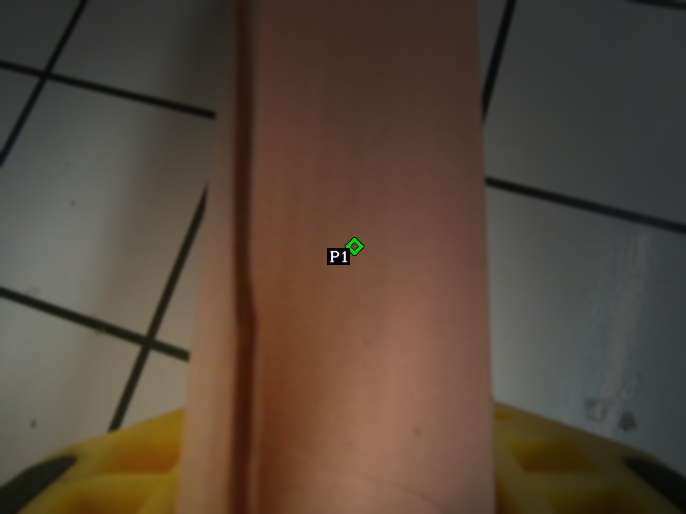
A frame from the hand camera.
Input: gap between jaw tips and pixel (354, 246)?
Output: 50 mm.
